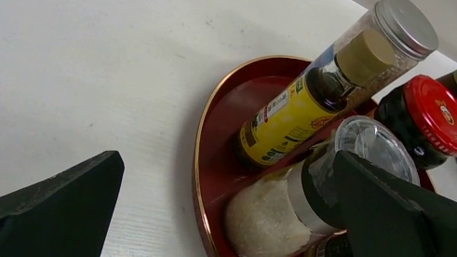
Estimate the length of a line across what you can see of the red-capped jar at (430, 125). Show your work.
Physical size: about 6.1 cm
Endpoints: (398, 88), (456, 155)
Size in pixels = sqrt((456 - 398)^2 + (155 - 88)^2) = 89 px
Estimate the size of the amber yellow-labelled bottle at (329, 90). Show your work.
Physical size: about 14.5 cm
Endpoints: (238, 156), (392, 45)
Size in pixels = sqrt((392 - 238)^2 + (156 - 45)^2) = 190 px
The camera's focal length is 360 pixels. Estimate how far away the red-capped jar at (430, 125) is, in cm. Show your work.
Distance = focal length * physical size / size in pixels = 360 * 6.1 / 89 = 24.7 cm
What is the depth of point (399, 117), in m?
0.258
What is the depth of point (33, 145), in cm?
23.9
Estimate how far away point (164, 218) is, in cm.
26.1
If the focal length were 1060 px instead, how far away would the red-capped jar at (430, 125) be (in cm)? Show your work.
Distance = focal length * physical size / size in pixels = 1060 * 6.1 / 89 = 72.7 cm
